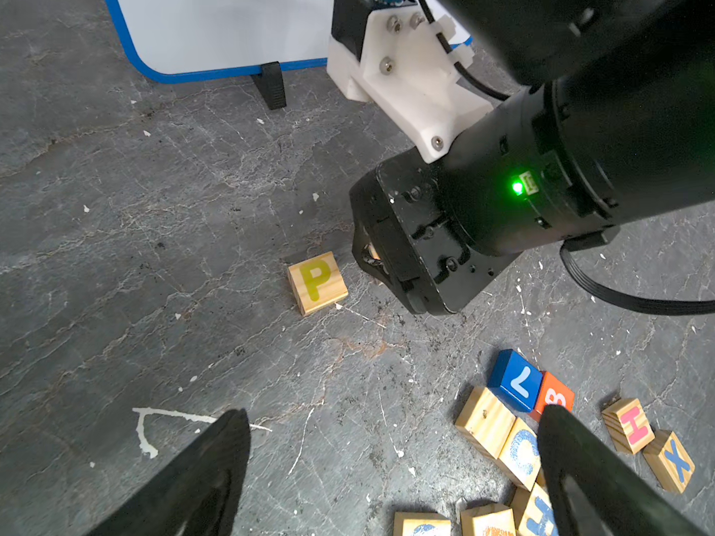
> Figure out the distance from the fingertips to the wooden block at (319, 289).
13.0 cm away.
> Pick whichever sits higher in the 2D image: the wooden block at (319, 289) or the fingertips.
The wooden block at (319, 289) is higher in the 2D image.
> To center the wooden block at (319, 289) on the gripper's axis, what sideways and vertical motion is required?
It's 4.7 cm to the left and 3.6 cm down in the gripper's frame.
